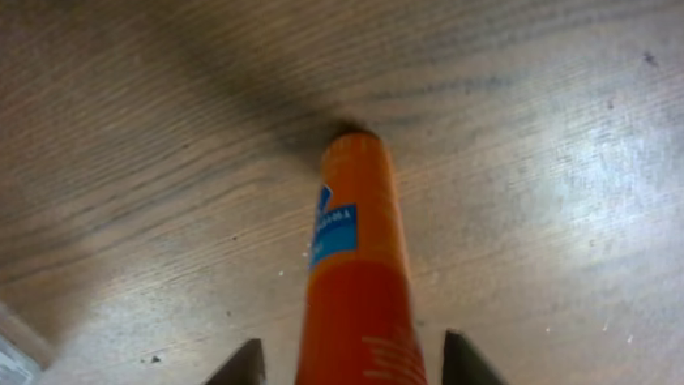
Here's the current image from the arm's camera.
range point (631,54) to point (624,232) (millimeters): 79
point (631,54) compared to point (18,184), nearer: point (631,54)
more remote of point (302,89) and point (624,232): point (624,232)
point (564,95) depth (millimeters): 152
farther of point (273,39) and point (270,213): point (270,213)
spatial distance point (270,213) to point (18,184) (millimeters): 107
